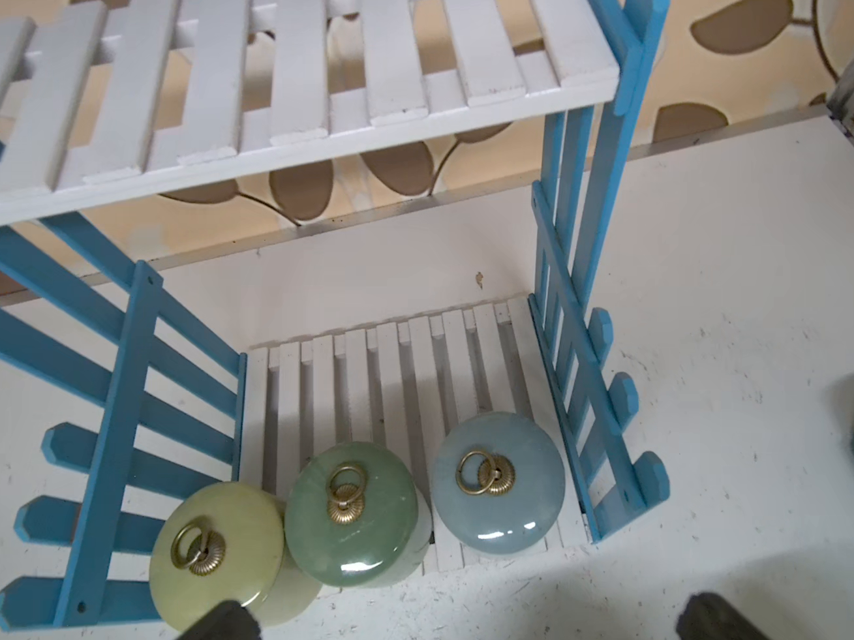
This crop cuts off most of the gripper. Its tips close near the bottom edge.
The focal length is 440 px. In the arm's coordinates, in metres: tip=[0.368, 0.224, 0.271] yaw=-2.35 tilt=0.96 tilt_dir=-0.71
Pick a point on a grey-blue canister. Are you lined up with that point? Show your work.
Grey-blue canister: pixel (496, 491)
Going straight down, the gripper lands at: (499, 630)
Gap right in the picture ≈ 0.004 m
Gap up in the picture ≈ 0.066 m
Picture right, in the arm's axes = (cos(yaw), sin(yaw)) = (cos(-2.35), sin(-2.35)) = (-0.703, -0.711)
Picture up, in the arm's axes = (-sin(yaw), cos(yaw)) = (0.711, -0.703)
Move = gap right × picture right + gap up × picture up = 0.004 × (-0.703, -0.711) + 0.066 × (0.711, -0.703) = (0.044, -0.049) m
New position = tip + move = (0.368, 0.224) + (0.044, -0.049) = (0.412, 0.175) m
Distance to move = √(0.044² + (-0.049)²) = 0.066 m
Lined up (within 0.02 m)? 0.066 ≥ 0.02, so no
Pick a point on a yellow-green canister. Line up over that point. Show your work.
Yellow-green canister: pixel (216, 543)
Going straight down, the gripper lands at: (499, 630)
Gap right in the picture ≈ -0.157 m
Gap up in the picture ≈ 0.040 m
Picture right, in the arm's axes = (cos(yaw), sin(yaw)) = (cos(-2.35), sin(-2.35)) = (-0.703, -0.711)
Picture up, in the arm's axes = (-sin(yaw), cos(yaw)) = (0.711, -0.703)
Move = gap right × picture right + gap up × picture up = -0.157 × (-0.703, -0.711) + 0.040 × (0.711, -0.703) = (0.139, 0.084) m
New position = tip + move = (0.368, 0.224) + (0.139, 0.084) = (0.507, 0.308) m
Distance to move = √(0.139² + 0.084²) = 0.162 m
Already lined up (within 0.02 m)? 0.162 ≥ 0.02, so no
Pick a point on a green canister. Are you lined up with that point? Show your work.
Green canister: pixel (353, 517)
Going straight down, the gripper lands at: (499, 630)
Gap right in the picture ≈ -0.080 m
Gap up in the picture ≈ 0.053 m
Picture right, in the arm's axes = (cos(yaw), sin(yaw)) = (cos(-2.35), sin(-2.35)) = (-0.703, -0.711)
Picture up, in the arm's axes = (-sin(yaw), cos(yaw)) = (0.711, -0.703)
Move = gap right × picture right + gap up × picture up = -0.080 × (-0.703, -0.711) + 0.053 × (0.711, -0.703) = (0.094, 0.020) m
New position = tip + move = (0.368, 0.224) + (0.094, 0.020) = (0.462, 0.244) m
Distance to move = √(0.094² + 0.020²) = 0.096 m
Lined up (within 0.02 m)? 0.096 ≥ 0.02, so no
